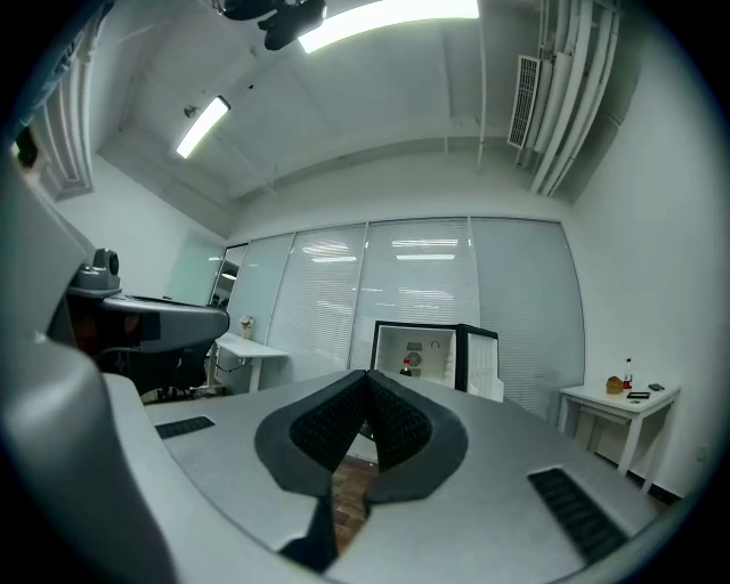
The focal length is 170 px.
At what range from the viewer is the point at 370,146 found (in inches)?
77.85

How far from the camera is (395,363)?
98.1cm

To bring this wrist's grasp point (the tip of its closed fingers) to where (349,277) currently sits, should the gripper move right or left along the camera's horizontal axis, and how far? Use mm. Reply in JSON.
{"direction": "left", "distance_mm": 193}

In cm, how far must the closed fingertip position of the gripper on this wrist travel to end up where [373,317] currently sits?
151.2

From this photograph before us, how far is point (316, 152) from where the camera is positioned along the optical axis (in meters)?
2.117

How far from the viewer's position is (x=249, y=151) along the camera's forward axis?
2020 mm

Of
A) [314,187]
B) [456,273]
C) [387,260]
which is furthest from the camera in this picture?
[314,187]

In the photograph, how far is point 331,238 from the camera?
2.062 meters

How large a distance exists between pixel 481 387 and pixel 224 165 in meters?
4.432

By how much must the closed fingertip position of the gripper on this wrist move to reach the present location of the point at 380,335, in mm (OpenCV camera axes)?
(68, 221, 755)

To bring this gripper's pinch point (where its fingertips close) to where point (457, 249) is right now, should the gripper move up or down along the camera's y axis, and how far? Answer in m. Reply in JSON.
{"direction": "up", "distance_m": 0.378}

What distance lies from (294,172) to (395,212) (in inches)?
83.82

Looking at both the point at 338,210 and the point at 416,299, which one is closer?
the point at 416,299

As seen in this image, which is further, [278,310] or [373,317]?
[278,310]

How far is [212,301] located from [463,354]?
13.058 ft

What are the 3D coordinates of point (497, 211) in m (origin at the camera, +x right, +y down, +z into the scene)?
(1.372, -0.755, 1.495)

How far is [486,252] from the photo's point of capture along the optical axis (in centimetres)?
143.8

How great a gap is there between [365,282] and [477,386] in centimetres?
129.6

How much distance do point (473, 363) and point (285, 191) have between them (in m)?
3.642

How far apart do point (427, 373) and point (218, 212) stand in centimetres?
454.0

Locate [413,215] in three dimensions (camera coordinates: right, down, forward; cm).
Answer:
(49.9, -75.3, 180.5)

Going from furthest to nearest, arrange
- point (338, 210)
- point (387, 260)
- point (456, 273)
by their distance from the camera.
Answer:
1. point (338, 210)
2. point (387, 260)
3. point (456, 273)

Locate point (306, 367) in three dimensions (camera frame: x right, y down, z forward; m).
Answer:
(-0.649, 0.889, 1.627)

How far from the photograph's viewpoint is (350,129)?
178.3cm

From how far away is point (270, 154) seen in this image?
6.980ft

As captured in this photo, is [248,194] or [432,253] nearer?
[432,253]

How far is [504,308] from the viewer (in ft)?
4.080
